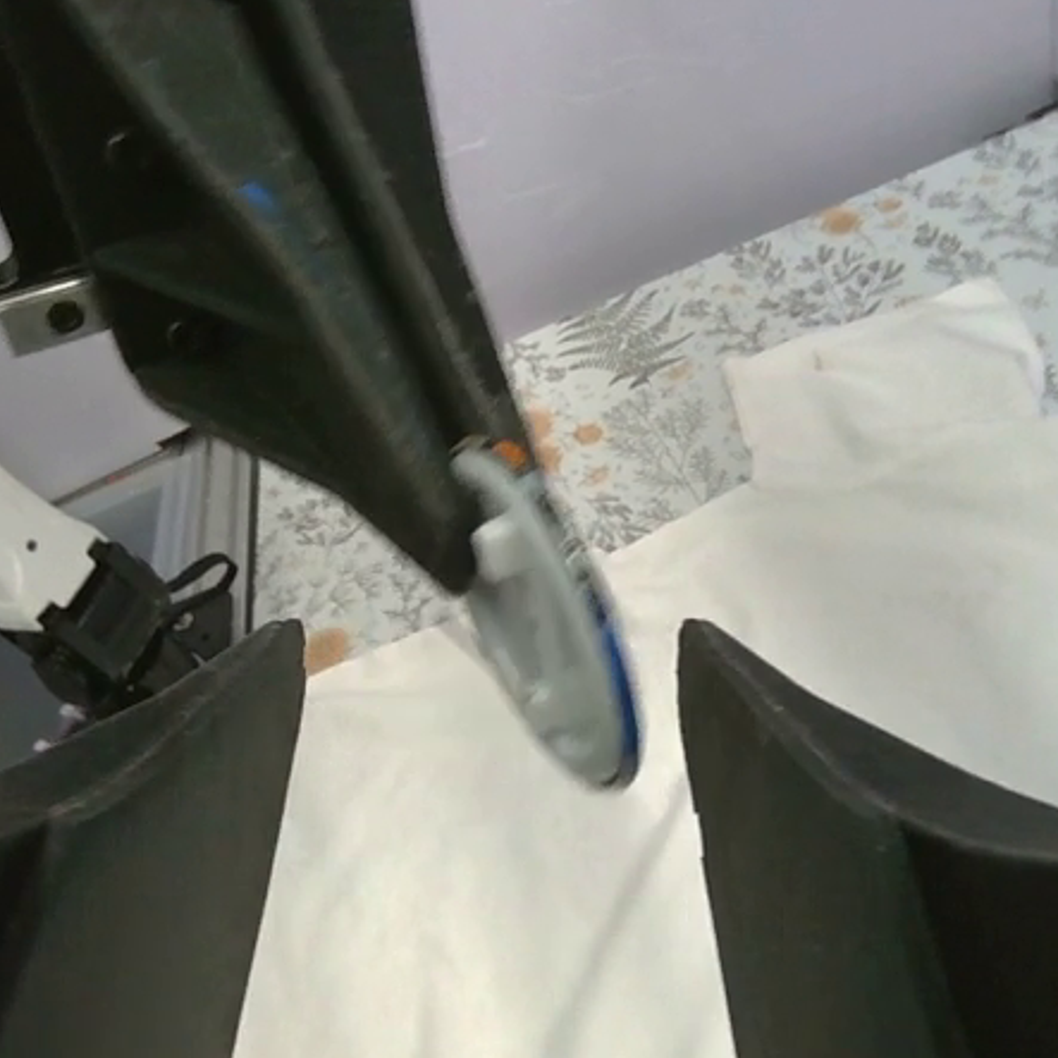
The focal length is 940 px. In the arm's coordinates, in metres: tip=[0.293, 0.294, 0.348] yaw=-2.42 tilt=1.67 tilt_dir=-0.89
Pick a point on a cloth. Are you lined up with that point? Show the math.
Cloth: at (1025, 591)
Spot straight below the gripper: (488, 644)
Offset right in the image ≈ 0.175 m
Offset up in the image ≈ 0.223 m
Image right, in the arm's axes = (cos(yaw), sin(yaw)) = (cos(-2.42), sin(-2.42)) = (-0.751, -0.661)
Image up, in the arm's axes = (-sin(yaw), cos(yaw)) = (0.661, -0.751)
Move = offset right × image right + offset up × image up = 0.175 × (-0.751, -0.661) + 0.223 × (0.661, -0.751) = (0.016, -0.283) m
Goal = tip + move = (0.293, 0.294) + (0.016, -0.283) = (0.309, 0.011) m
Length of the move = √(0.016² + (-0.283)²) = 0.283 m
Lined up (within 0.02 m)? 0.283 ≥ 0.02, so no
